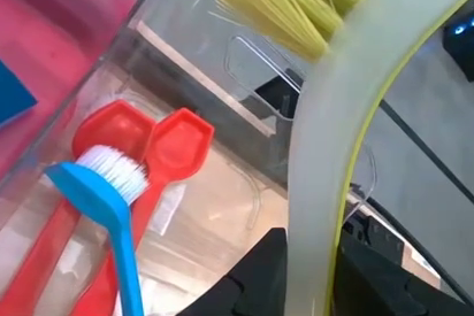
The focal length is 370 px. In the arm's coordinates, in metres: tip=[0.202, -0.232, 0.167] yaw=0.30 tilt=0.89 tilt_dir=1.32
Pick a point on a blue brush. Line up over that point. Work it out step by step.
Blue brush: at (111, 220)
Spot straight below the gripper: (152, 285)
Error right in the picture ~ -0.034 m
Error up in the picture ~ 0.032 m
Picture right, in the arm's axes = (cos(yaw), sin(yaw)) = (cos(0.30), sin(0.30)) = (0.955, 0.296)
Picture up, in the arm's axes = (-sin(yaw), cos(yaw)) = (-0.296, 0.955)
Move = error right * picture right + error up * picture up = -0.034 * (0.955, 0.296) + 0.032 * (-0.296, 0.955) = (-0.042, 0.020) m
Goal = tip + move = (0.202, -0.232) + (-0.042, 0.020) = (0.160, -0.212) m
Distance to move = sqrt((-0.042)**2 + 0.020**2) = 0.047 m
Lined up before moving (within 0.02 m)? 0.047 >= 0.02, so no
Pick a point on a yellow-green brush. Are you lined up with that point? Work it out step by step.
Yellow-green brush: at (308, 178)
Spot straight below the gripper: (152, 285)
Error right in the picture ~ -0.017 m (measured in the arm's xy plane; from this camera angle, the point appears right of the landing spot)
Error up in the picture ~ 0.009 m
Picture right, in the arm's axes = (cos(yaw), sin(yaw)) = (cos(0.30), sin(0.30)) = (0.955, 0.296)
Picture up, in the arm's axes = (-sin(yaw), cos(yaw)) = (-0.296, 0.955)
Move = error right * picture right + error up * picture up = -0.017 * (0.955, 0.296) + 0.009 * (-0.296, 0.955) = (-0.019, 0.004) m
Goal = tip + move = (0.202, -0.232) + (-0.019, 0.004) = (0.183, -0.228) m
Distance to move = sqrt((-0.019)**2 + 0.004**2) = 0.019 m
Lined up (within 0.02 m)? 0.019 < 0.02, so yes
